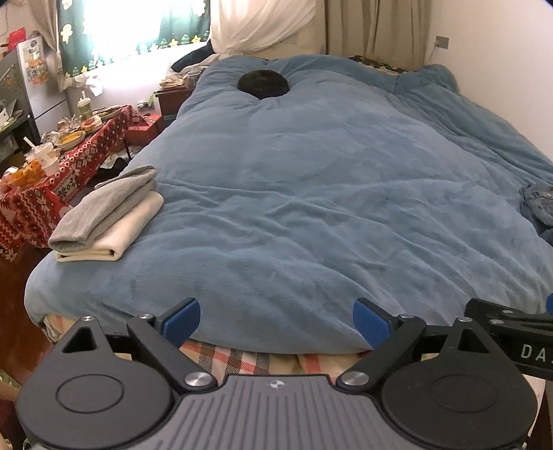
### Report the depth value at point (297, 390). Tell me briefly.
Depth: 5 cm.

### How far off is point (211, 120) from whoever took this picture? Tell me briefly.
Maybe 85 cm.

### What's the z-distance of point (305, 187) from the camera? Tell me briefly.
Roughly 54 cm from the viewpoint.

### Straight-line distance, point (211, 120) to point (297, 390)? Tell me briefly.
It's about 93 cm.

